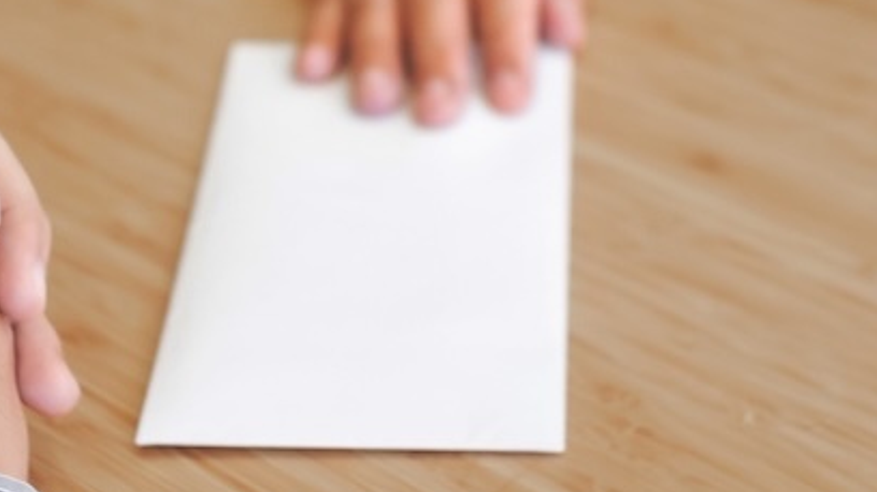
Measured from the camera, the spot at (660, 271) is 93 cm away.
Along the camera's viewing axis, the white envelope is 94 cm out.
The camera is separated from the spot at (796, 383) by 89 cm.
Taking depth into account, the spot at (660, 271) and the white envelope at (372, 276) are 8 cm apart.
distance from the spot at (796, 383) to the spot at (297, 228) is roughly 16 cm
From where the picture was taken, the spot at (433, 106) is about 101 cm away.
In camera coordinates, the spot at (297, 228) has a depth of 96 cm.
